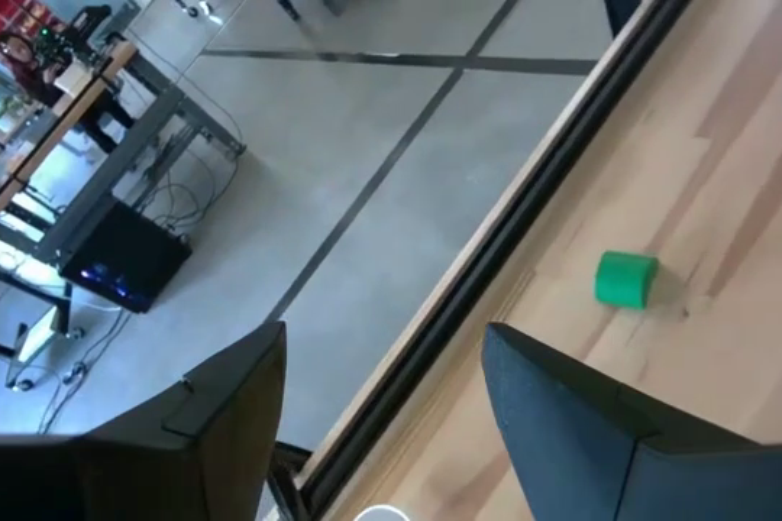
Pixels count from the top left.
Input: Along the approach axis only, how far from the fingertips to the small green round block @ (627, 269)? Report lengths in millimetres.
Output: 195 mm
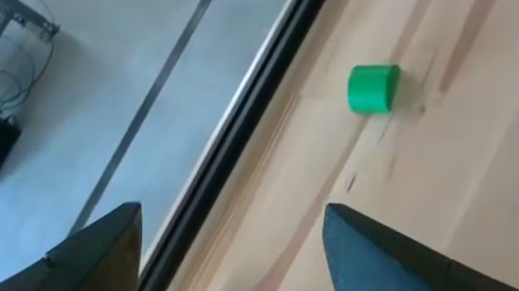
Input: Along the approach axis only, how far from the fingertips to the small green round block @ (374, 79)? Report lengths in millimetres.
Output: 229 mm
